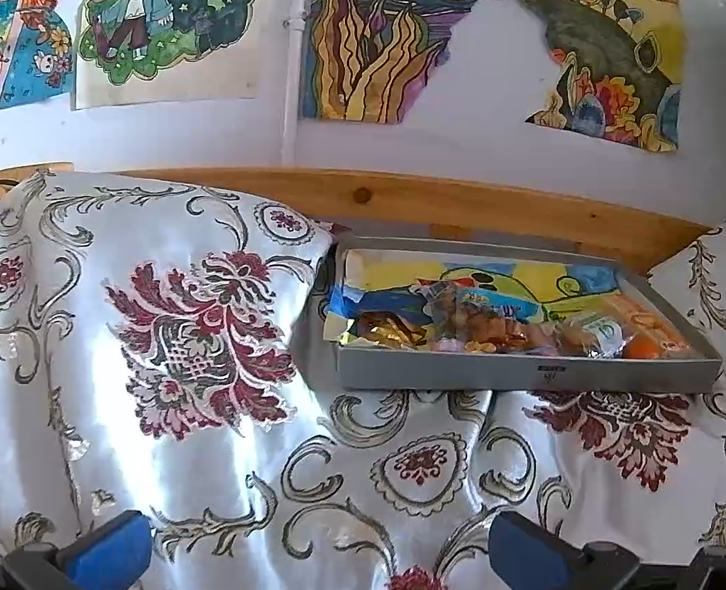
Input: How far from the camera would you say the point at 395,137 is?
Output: 64.9 cm
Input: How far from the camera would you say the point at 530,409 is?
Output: 37.8 cm
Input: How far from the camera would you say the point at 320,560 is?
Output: 27.1 cm
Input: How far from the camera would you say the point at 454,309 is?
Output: 44.8 cm
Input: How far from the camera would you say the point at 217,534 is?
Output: 26.3 cm
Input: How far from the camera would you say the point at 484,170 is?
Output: 66.1 cm
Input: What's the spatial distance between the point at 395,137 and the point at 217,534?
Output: 52.4 cm
